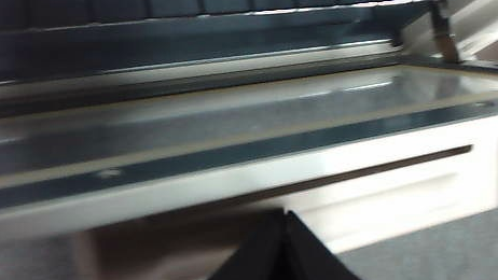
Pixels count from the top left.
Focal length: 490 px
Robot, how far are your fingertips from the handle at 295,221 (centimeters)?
0.7 cm

